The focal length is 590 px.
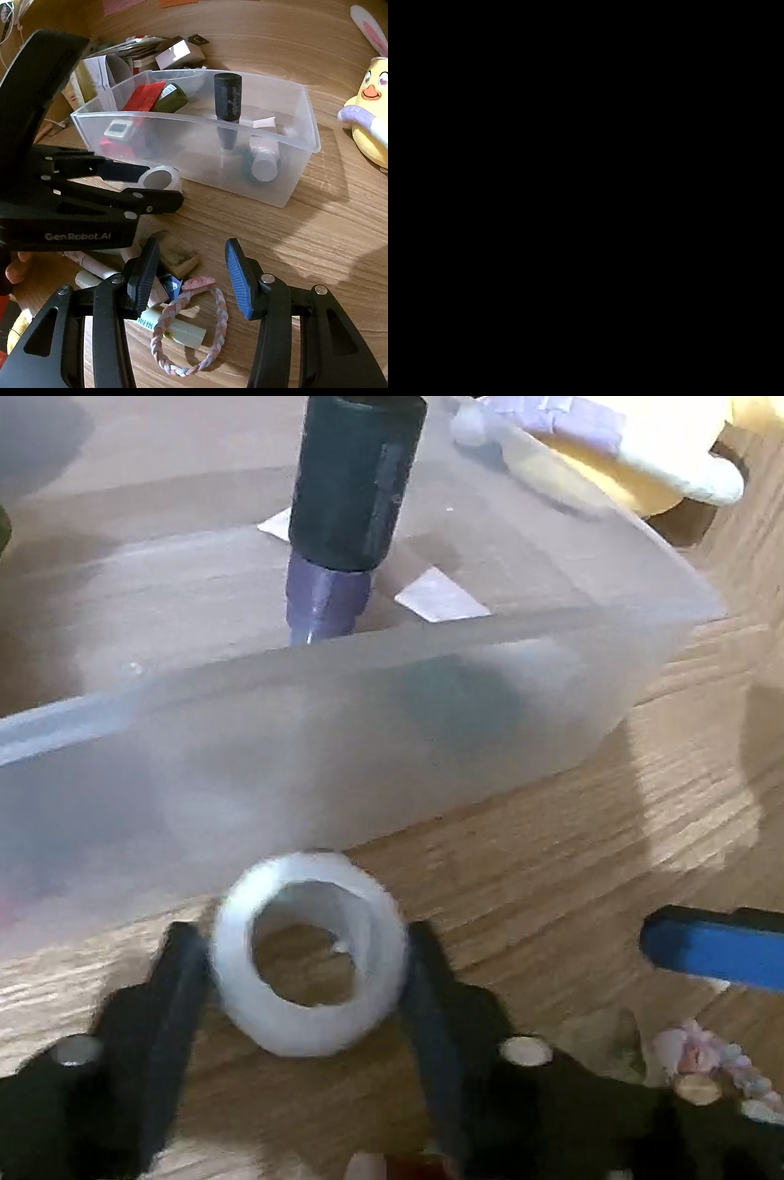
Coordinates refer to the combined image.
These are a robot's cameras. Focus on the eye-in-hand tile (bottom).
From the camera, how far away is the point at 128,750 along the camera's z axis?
2.83 inches

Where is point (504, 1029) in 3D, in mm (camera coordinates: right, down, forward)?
(19, 38, 88)

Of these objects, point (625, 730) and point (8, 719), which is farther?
point (625, 730)

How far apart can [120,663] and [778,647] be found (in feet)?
1.173

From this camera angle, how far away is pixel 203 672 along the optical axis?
72mm

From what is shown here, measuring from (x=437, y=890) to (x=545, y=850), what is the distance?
0.124 feet

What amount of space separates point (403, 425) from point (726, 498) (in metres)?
0.234

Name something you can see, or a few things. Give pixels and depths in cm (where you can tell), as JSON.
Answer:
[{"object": "yellow chick plush", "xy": [621, 403], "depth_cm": 23.1}, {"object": "clear plastic bin", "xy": [206, 766]}, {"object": "dark-capped bottle", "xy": [352, 470], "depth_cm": 11.3}]

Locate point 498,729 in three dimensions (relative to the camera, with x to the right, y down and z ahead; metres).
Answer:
(0.024, -0.013, 0.130)

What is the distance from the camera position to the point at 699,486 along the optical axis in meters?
0.235

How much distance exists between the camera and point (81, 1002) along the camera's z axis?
10.9 cm

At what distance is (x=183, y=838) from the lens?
0.336ft

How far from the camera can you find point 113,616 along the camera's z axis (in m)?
0.173

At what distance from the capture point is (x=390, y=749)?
113mm

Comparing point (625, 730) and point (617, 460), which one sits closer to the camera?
point (625, 730)

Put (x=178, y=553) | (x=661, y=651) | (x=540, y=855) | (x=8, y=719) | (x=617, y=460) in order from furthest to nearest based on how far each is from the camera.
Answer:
(x=617, y=460), (x=178, y=553), (x=540, y=855), (x=661, y=651), (x=8, y=719)

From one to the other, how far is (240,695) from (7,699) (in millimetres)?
117

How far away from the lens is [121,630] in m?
0.170
